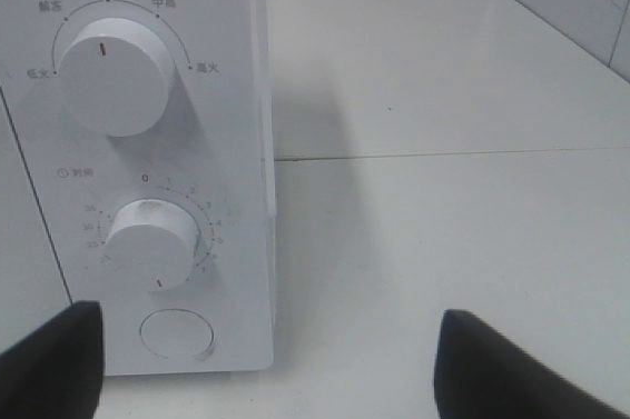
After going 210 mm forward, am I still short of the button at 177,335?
no
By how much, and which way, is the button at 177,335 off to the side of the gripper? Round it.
left 2 in
